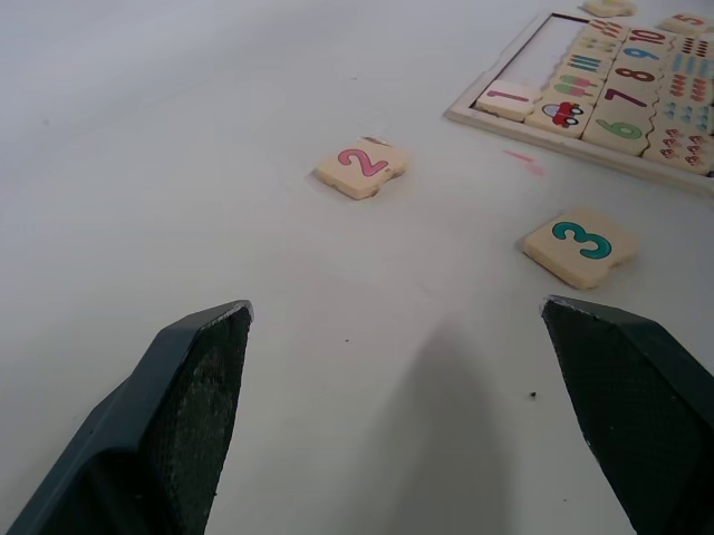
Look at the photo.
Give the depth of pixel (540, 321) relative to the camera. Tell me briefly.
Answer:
The z-distance from the camera to pixel (540, 321) is 5 inches.
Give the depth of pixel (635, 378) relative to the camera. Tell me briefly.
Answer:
The z-distance from the camera to pixel (635, 378) is 3 inches.
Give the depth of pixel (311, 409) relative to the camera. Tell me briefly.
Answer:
The z-distance from the camera to pixel (311, 409) is 5 inches.
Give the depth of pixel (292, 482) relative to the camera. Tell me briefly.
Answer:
The z-distance from the camera to pixel (292, 482) is 4 inches.
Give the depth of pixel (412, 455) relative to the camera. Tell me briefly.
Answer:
The z-distance from the camera to pixel (412, 455) is 4 inches.
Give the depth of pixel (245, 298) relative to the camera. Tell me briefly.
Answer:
The z-distance from the camera to pixel (245, 298) is 5 inches.
